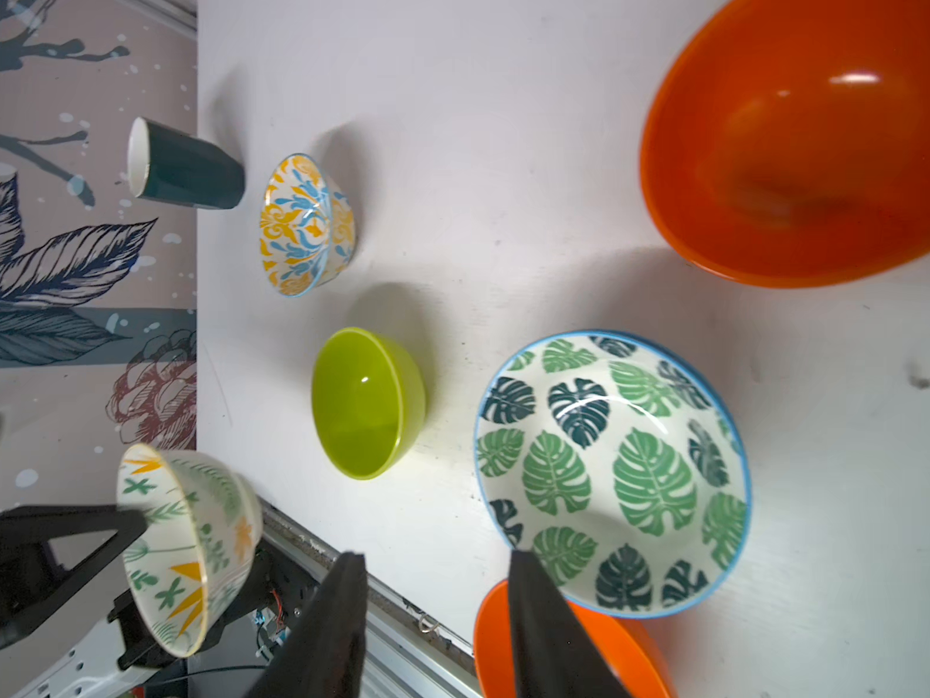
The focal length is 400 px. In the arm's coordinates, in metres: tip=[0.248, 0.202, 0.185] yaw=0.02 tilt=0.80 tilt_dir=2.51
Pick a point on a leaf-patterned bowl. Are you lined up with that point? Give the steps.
Leaf-patterned bowl: pixel (613, 470)
Where the gripper would land if lowered straight down: (618, 445)
Error right in the picture ≈ -0.002 m
Error up in the picture ≈ -0.013 m
Picture right, in the arm's axes = (cos(yaw), sin(yaw)) = (cos(0.02), sin(0.02)) = (1.000, 0.020)
Picture up, in the arm's axes = (-sin(yaw), cos(yaw)) = (-0.020, 1.000)
Move = error right × picture right + error up × picture up = -0.002 × (1.000, 0.020) + (-0.013) × (-0.020, 1.000) = (-0.002, -0.013) m
New position = tip + move = (0.248, 0.202) + (-0.002, -0.013) = (0.246, 0.189) m
Distance to move = √((-0.002)² + (-0.013)²) = 0.013 m
Lined up (within 0.02 m)? 0.013 < 0.02, so yes
